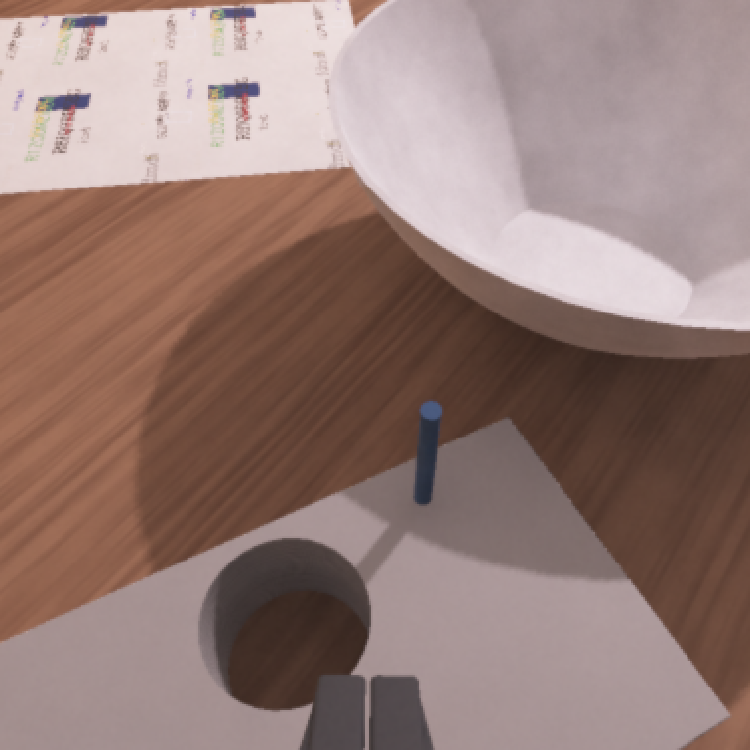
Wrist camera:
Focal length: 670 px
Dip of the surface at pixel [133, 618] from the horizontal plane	0 degrees
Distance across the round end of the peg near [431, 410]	6 mm
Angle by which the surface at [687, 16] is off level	60 degrees
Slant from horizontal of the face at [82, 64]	0 degrees
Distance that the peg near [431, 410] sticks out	49 mm
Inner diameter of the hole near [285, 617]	49 mm
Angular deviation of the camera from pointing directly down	38 degrees
